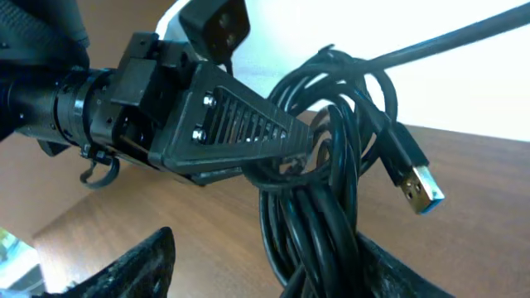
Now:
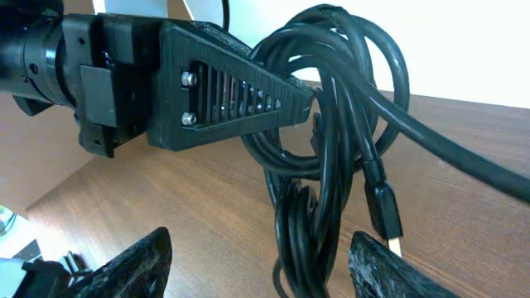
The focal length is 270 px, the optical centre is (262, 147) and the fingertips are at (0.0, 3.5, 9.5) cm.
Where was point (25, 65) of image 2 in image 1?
[54, 113]
